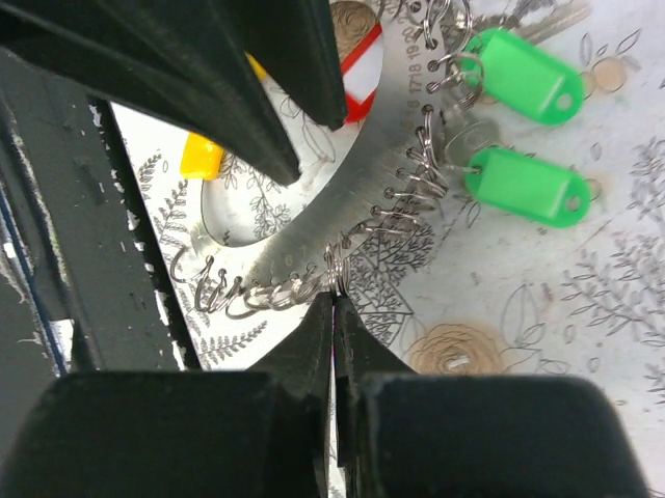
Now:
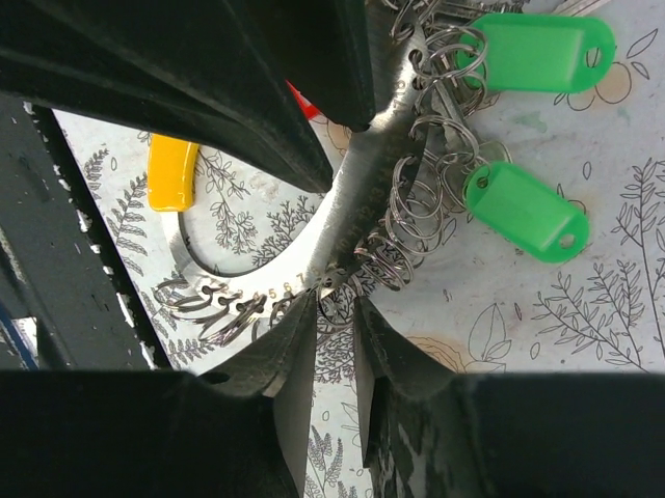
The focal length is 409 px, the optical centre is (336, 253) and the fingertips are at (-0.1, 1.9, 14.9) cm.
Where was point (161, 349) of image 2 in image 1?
[192, 349]
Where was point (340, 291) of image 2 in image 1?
[372, 278]
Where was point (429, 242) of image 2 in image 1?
[454, 226]
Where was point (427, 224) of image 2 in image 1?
[451, 209]
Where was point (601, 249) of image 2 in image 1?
[620, 225]
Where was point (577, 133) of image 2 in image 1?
[582, 119]
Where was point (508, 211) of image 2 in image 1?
[511, 187]
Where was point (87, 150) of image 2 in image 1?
[143, 156]
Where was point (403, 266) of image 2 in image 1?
[431, 250]
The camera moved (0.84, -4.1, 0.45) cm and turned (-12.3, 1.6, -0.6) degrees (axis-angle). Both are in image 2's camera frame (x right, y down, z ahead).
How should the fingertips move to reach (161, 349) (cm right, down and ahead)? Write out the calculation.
Same point in image 1: (192, 349)
Lens distortion: small
With the camera's turn undone = (192, 349) rotated by (12.3, -1.6, 0.6) degrees = (182, 258)
Parallax in y = 258 - 349 = -91 px
Pixels from centre = 258 - 253 = 5 px
Depth = (focal length · move down - pixels from centre · move ahead) / parallax = (409 · (-4.1) - 5 · 0.45) / (-91) = (-1676.9 - 2.25) / (-91) = -1679.15 / (-91) = 18.5 cm
Right of the camera = (x - centre x) · depth / focal length = (161 - 336) · 18.5 / 409 = -7.9 cm
Down from the camera = (y - centre y) · depth / focal length = (349 - 253) · 18.5 / 409 = 4.3 cm
Offset = (right, down, depth) - fingertips = (-7.9, 4.3, 18.5) - (-0.1, 1.9, 14.9) = (-7.8, 2.4, 3.6) cm
Between the fingers? no
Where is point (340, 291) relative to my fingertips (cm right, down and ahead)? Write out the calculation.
Same point in image 1: (372, 278)
Lens distortion: small
With the camera's turn undone = (372, 278) rotated by (12.3, -1.6, 0.6) degrees = (361, 190)
Parallax in y = 190 - 291 = -101 px
Pixels from centre = 190 - 253 = -63 px
Depth = (focal length · move down - pixels from centre · move ahead) / parallax = (409 · (-4.1) - (-63) · 0.45) / (-101) = (-1676.9 - (-28.35)) / (-101) = -1648.55 / (-101) = 16.3 cm
Right of the camera = (x - centre x) · depth / focal length = (340 - 336) · 16.3 / 409 = 0.2 cm
Down from the camera = (y - centre y) · depth / focal length = (291 - 253) · 16.3 / 409 = 1.5 cm
Offset = (right, down, depth) - fingertips = (0.2, 1.5, 16.3) - (-0.1, 1.9, 14.9) = (0.3, -0.4, 1.4) cm
Between the fingers? maybe
